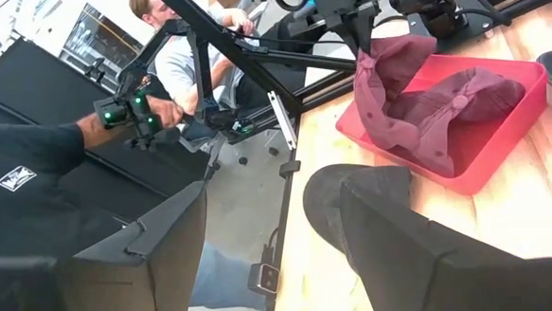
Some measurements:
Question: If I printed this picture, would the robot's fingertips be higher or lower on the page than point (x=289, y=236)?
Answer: higher

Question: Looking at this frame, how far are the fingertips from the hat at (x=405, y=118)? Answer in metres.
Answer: 0.395

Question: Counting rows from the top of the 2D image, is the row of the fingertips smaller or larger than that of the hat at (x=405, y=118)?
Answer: larger

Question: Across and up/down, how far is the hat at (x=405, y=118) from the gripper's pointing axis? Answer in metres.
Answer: right by 0.217 / down by 0.065

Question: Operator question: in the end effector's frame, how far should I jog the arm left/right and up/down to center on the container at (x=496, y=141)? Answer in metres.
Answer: right by 0.301 / down by 0.076

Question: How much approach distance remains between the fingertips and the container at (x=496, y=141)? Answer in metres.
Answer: 0.258

